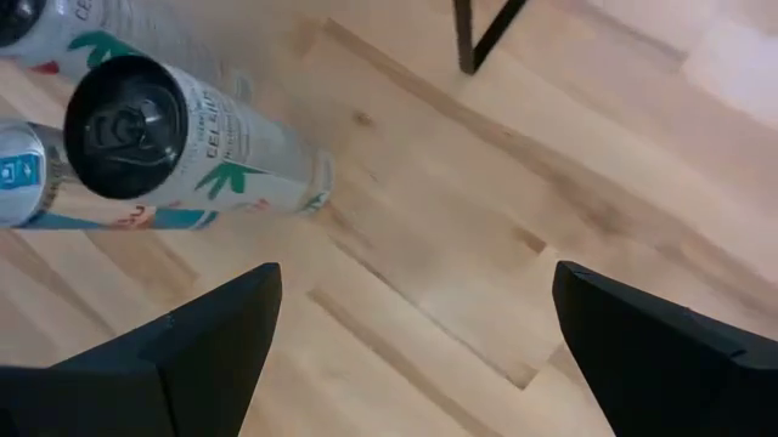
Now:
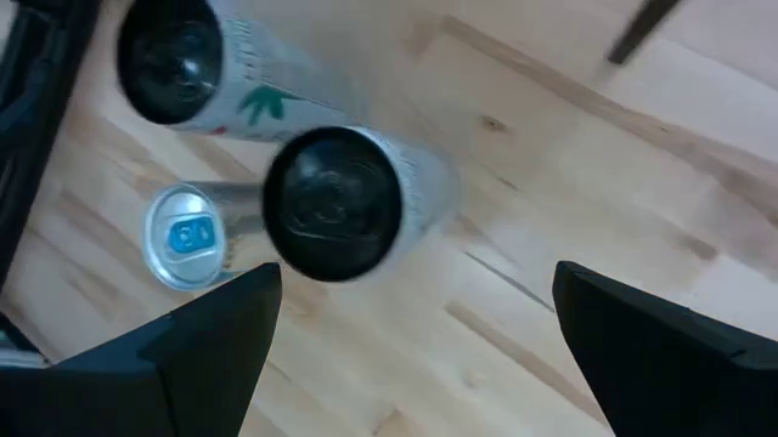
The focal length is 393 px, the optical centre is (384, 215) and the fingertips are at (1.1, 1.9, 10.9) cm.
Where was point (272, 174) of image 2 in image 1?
[74, 100]
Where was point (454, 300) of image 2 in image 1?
[317, 286]
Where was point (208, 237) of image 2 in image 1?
[31, 175]
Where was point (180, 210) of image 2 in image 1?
[9, 146]
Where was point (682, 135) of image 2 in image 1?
[520, 139]
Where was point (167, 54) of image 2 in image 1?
out of view
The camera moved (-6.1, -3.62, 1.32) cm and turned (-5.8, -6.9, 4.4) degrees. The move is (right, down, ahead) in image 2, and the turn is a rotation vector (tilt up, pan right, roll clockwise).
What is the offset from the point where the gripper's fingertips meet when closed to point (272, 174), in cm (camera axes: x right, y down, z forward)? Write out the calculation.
Same point in image 1: (74, 100)
Lens distortion: small
Corrected for the turn = (74, 100) rotated by (5.8, 6.9, -4.4) degrees = (128, 89)
Disparity in x = 128 - 272 = -144 px
Pixels from centre = 128 - 384 = -256 px
Depth = (focal length × move right - pixels from centre × move ahead) / disparity = (393 × (-6.1) - (-256) × 1.32) / (-144) = (-2397.3 - (-337.92)) / (-144) = -2059.38 / (-144) = 14.3 cm
Right of the camera = (x - centre x) × depth / focal length = (272 - 384) × 14.3 / 393 = -4.1 cm
Down from the camera = (y - centre y) × depth / focal length = (174 - 215) × 14.3 / 393 = -1.5 cm
Offset = (right, down, depth) - fingertips = (-4.1, -1.5, 14.3) - (1.1, 1.9, 10.9) = (-5.2, -3.4, 3.4) cm
Would closing now pinch that exact spot? no
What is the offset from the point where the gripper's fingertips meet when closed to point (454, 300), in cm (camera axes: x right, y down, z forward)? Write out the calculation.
Same point in image 1: (317, 286)
Lens distortion: small
Corrected for the turn = (317, 286) rotated by (5.8, 6.9, -4.4) degrees = (369, 248)
Disparity in x = 369 - 454 = -85 px
Pixels from centre = 369 - 384 = -15 px
Depth = (focal length × move right - pixels from centre × move ahead) / disparity = (393 × (-6.1) - (-15) × 1.32) / (-85) = (-2397.3 - (-19.8)) / (-85) = -2377.5 / (-85) = 28.0 cm
Right of the camera = (x - centre x) × depth / focal length = (454 - 384) × 28.0 / 393 = 5.0 cm
Down from the camera = (y - centre y) × depth / focal length = (300 - 215) × 28.0 / 393 = 6.1 cm
Offset = (right, down, depth) - fingertips = (5.0, 6.1, 28.0) - (1.1, 1.9, 10.9) = (3.9, 4.2, 17.1) cm
Would closing now pinch that exact spot? no
